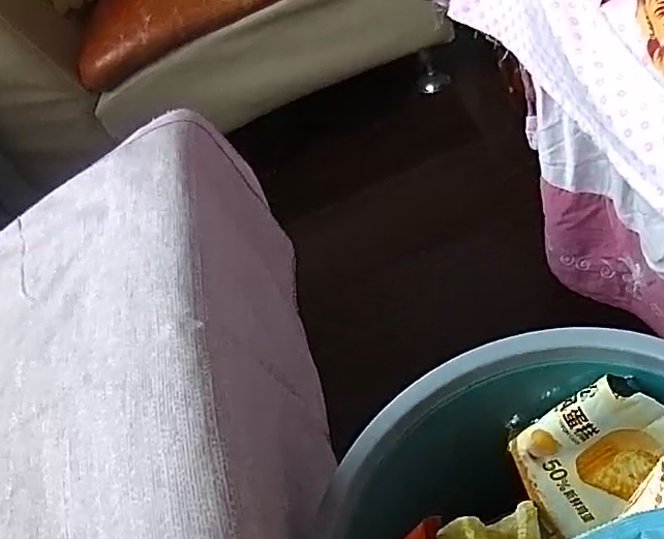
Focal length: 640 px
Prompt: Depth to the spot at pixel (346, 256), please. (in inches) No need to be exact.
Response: The spot at pixel (346, 256) sits about 43 in away.

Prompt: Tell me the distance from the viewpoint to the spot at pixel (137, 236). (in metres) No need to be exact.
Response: About 0.39 m.

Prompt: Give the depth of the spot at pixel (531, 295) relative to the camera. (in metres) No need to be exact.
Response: It's roughly 0.89 m from the lens.

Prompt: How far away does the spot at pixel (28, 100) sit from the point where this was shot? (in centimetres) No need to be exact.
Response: 102 cm.

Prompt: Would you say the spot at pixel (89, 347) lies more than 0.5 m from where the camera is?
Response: No

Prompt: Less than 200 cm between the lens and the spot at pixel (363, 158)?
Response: Yes

